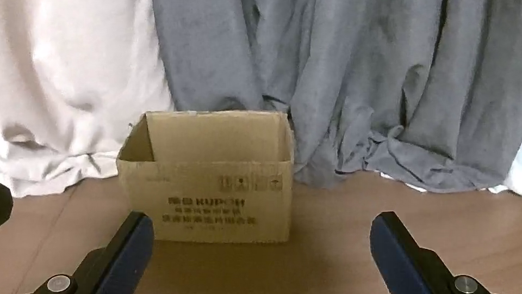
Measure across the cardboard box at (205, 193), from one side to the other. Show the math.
True span: about 20.1 cm
Opposite edges: (205, 112), (205, 242)
Span in pixels = 242 - 112 = 130 px
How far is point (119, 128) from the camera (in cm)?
56.5
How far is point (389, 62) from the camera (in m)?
0.514
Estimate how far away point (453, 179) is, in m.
0.564
